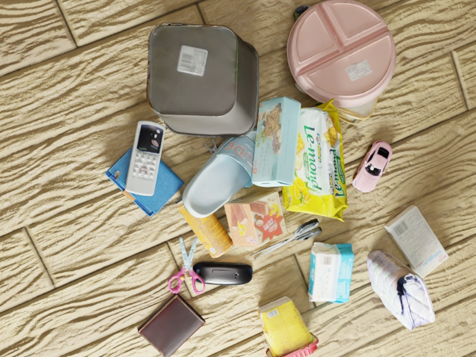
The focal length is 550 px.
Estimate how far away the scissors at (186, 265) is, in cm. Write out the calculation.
Edges: (196, 238), (197, 294)
True size parallel to the image plane ≈ 12.2 cm
Apparent size = √((197 − 196)² + (294 − 238)²) = 56 px
Distance from the camera = focal length × true size / apparent size = 550 × 12.2 / 56 = 119.8 cm
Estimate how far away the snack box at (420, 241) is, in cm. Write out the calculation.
Edges: (399, 213), (435, 268)
True size parallel to the image plane ≈ 15.4 cm
Apparent size = √((435 − 399)² + (268 − 213)²) = 66 px
Distance from the camera = focal length × true size / apparent size = 550 × 15.4 / 66 = 128.3 cm
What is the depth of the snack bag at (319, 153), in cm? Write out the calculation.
Edges: (331, 100), (340, 221)
True size parallel to the image plane ≈ 25.3 cm
Apparent size = √((340 − 331)² + (221 − 100)²) = 121 px
Distance from the camera = focal length × true size / apparent size = 550 × 25.3 / 121 = 115.0 cm
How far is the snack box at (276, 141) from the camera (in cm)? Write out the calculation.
Edges: (280, 97), (272, 187)
True size parallel to the image plane ≈ 18.1 cm
Apparent size = √((280 − 272)² + (187 − 97)²) = 90 px
Distance from the camera = focal length × true size / apparent size = 550 × 18.1 / 90 = 110.6 cm
